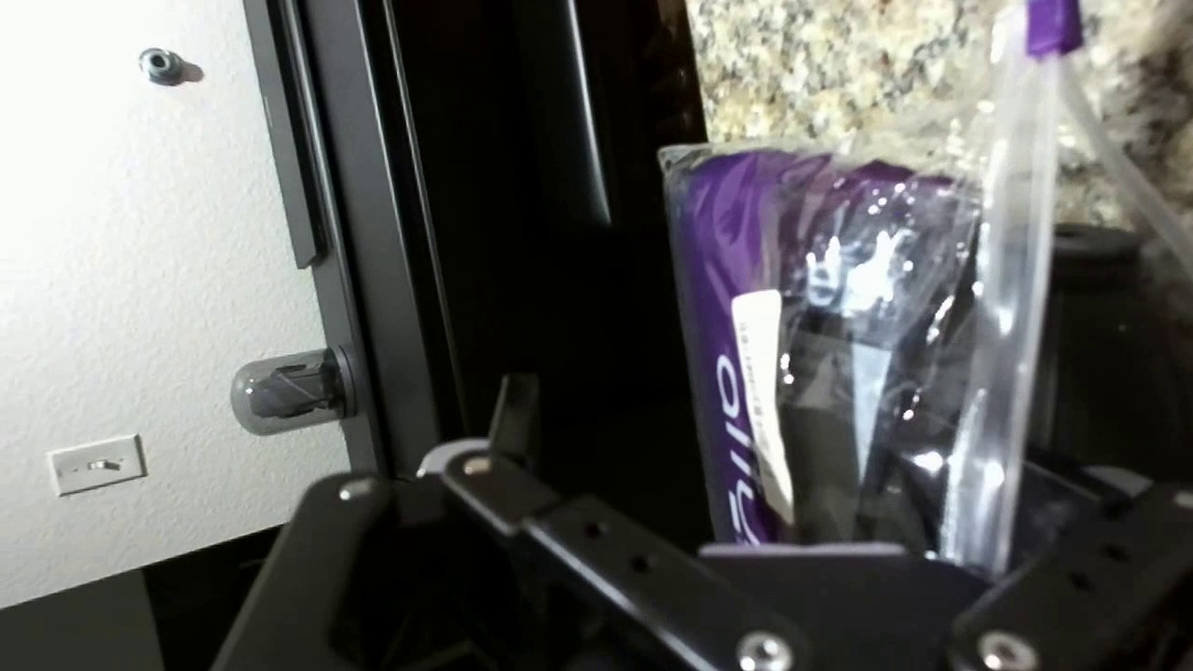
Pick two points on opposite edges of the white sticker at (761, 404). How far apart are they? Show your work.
Physical size ≈ 5.5 cm
Edge pixels: (755, 291), (768, 504)
Apparent size = √((768 − 755)² + (504 − 291)²) = 213 px
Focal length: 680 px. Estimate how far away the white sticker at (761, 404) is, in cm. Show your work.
Depth = focal length × physical size / apparent size = 680 × 5.5 / 213 = 17.6 cm
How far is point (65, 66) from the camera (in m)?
1.077
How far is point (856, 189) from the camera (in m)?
0.146
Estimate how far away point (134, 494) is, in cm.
110.6
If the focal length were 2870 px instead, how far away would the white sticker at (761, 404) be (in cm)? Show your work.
Depth = focal length × physical size / apparent size = 2870 × 5.5 / 213 = 74.1 cm
